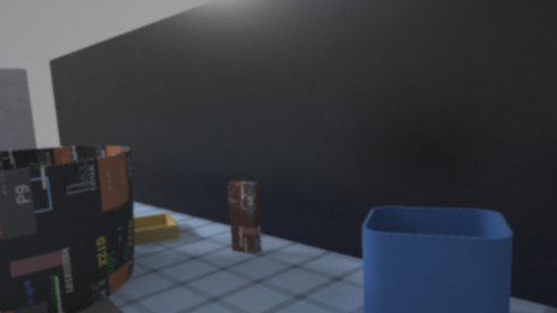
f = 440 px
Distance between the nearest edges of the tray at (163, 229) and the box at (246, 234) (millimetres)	81 millimeters
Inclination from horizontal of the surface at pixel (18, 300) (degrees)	84°
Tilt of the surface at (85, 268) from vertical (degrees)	6°
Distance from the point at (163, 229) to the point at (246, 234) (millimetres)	110 millimeters
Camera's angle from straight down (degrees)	84°
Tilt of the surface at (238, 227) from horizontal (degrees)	90°
